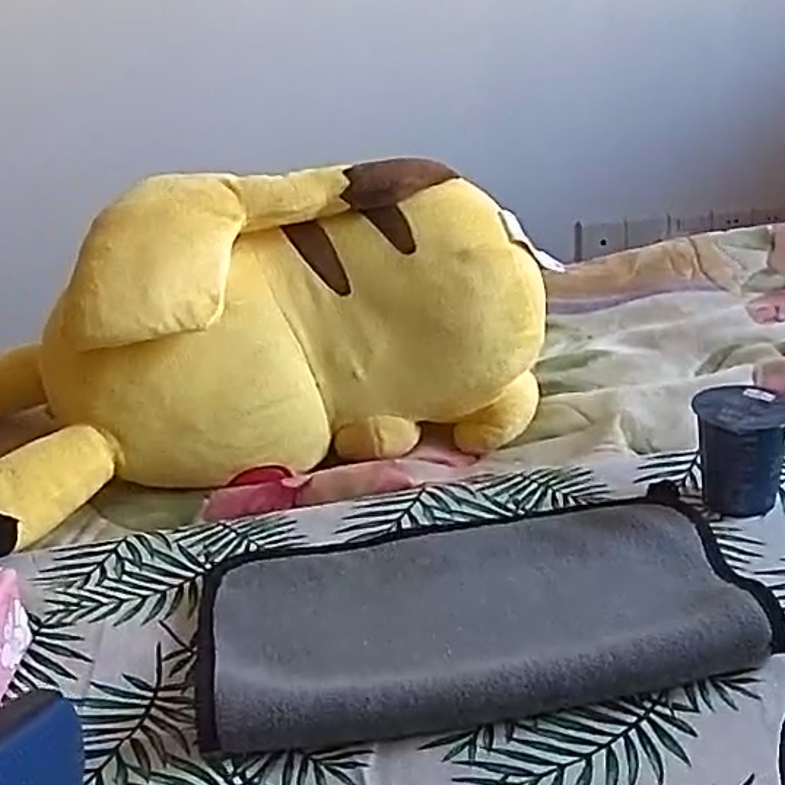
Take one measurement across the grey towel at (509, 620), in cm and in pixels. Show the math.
Actual span ≈ 29.3 cm
Edge pixels: (197, 664), (758, 586)
Span in the image = √((758 - 197)² + (664 - 586)²) = 566 px
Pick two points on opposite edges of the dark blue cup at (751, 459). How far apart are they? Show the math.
Actual span ≈ 8.3 cm
Edge pixels: (742, 383), (758, 515)
Span in the image = √((758 - 742)² + (515 - 383)²) = 133 px
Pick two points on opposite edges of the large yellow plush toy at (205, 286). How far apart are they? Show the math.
Actual span ≈ 21.9 cm
Edge pixels: (181, 176), (246, 469)
Span in the image = √((246 - 181)² + (469 - 176)²) = 300 px
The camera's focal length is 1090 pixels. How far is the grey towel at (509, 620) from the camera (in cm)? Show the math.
Depth = focal length · actual span / span in the image = 1090 · 29.3 / 566 = 56.4 cm
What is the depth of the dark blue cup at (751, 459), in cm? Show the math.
Depth = focal length · actual span / span in the image = 1090 · 8.3 / 133 = 68.0 cm
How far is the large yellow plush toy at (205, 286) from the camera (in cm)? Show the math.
Depth = focal length · actual span / span in the image = 1090 · 21.9 / 300 = 79.6 cm
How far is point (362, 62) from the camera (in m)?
1.681
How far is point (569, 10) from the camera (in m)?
1.701
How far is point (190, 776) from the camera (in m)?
0.475
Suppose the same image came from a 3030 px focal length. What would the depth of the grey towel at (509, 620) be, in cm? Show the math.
Depth = focal length · actual span / span in the image = 3030 · 29.3 / 566 = 156.9 cm
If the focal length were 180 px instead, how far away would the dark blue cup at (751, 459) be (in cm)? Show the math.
Depth = focal length · actual span / span in the image = 180 · 8.3 / 133 = 11.2 cm
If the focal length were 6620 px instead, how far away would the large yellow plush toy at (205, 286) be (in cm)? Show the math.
Depth = focal length · actual span / span in the image = 6620 · 21.9 / 300 = 483.3 cm
